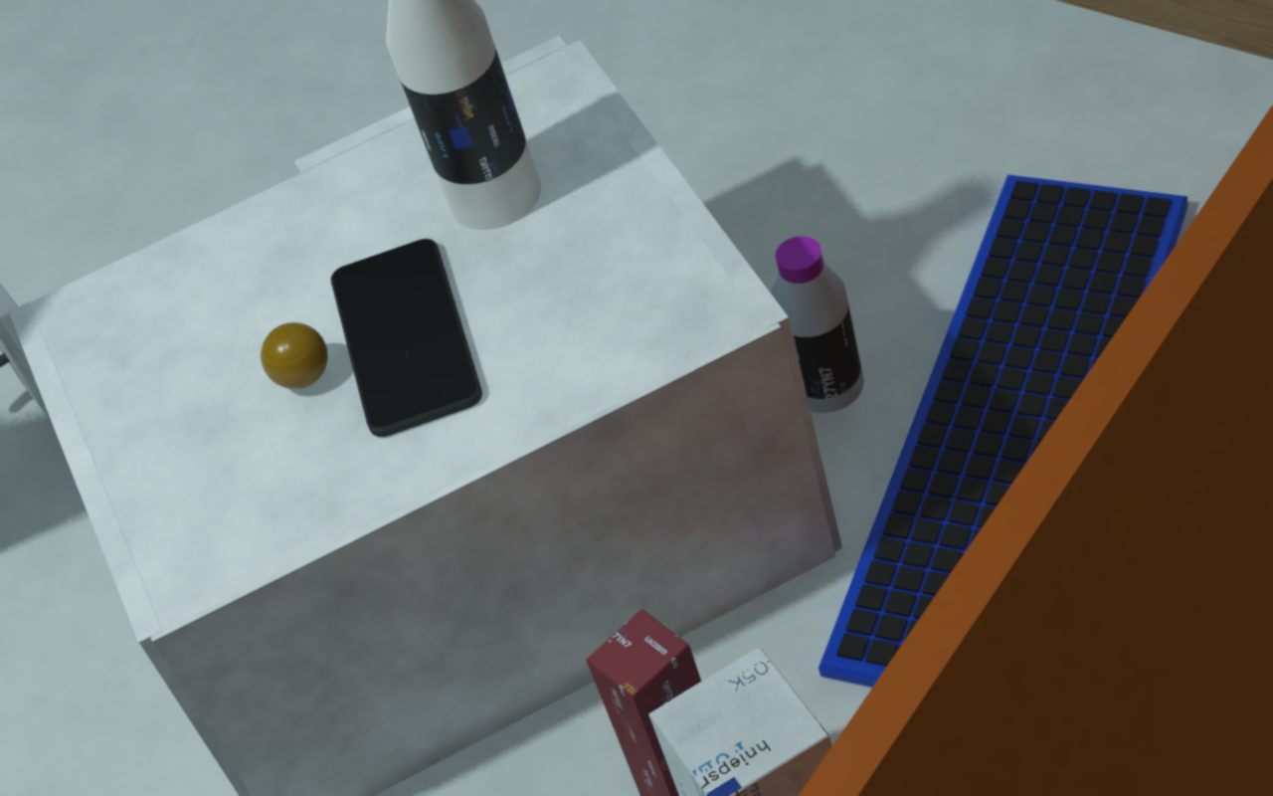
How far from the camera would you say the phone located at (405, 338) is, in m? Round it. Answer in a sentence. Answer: It's 1.4 metres away.
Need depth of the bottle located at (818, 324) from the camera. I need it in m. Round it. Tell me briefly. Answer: 1.5 metres, roughly.
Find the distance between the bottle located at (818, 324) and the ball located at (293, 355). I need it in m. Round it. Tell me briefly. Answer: Best guess: 0.4 metres.
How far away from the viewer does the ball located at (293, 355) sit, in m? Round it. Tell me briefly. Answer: Estimated at 1.4 metres.
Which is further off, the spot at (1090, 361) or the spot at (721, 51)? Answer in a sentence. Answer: The spot at (721, 51) lies farther out.
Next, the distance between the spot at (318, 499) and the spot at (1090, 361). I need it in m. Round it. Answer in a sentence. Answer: I'd say 0.5 metres.
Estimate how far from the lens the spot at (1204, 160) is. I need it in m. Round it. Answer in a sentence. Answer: I'd estimate 1.7 metres.
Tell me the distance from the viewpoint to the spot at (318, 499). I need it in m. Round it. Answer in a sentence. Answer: It's 1.3 metres away.
